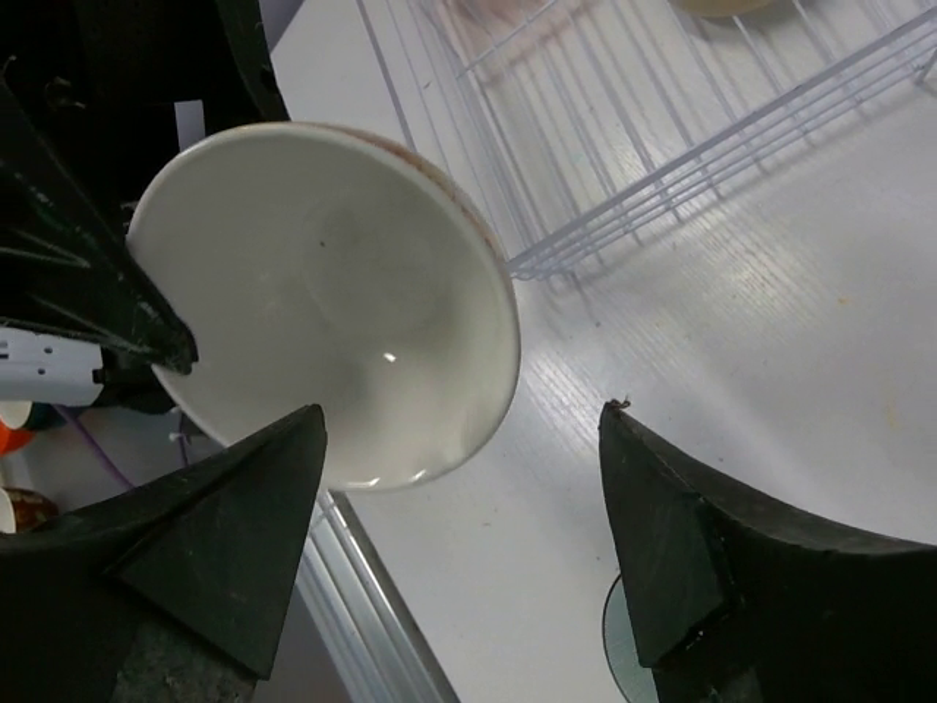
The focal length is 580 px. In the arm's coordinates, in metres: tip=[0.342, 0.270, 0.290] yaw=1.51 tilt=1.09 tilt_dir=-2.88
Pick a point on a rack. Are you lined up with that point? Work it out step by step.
Rack: pixel (593, 123)
Spot straight below the gripper: (692, 419)
Offset right in the image ≈ -0.060 m
Offset up in the image ≈ 0.221 m
Image right, in the arm's axes = (cos(yaw), sin(yaw)) = (cos(1.51), sin(1.51)) = (0.061, 0.998)
Image up, in the arm's axes = (-sin(yaw), cos(yaw)) = (-0.998, 0.061)
Move = offset right * image right + offset up * image up = -0.060 * (0.061, 0.998) + 0.221 * (-0.998, 0.061) = (-0.224, -0.046) m
Target = tip + move = (0.342, 0.270) + (-0.224, -0.046) = (0.118, 0.224) m
Distance to move = sqrt((-0.224)^2 + (-0.046)^2) = 0.229 m
Lined up (within 0.02 m)? 0.229 >= 0.02, so no
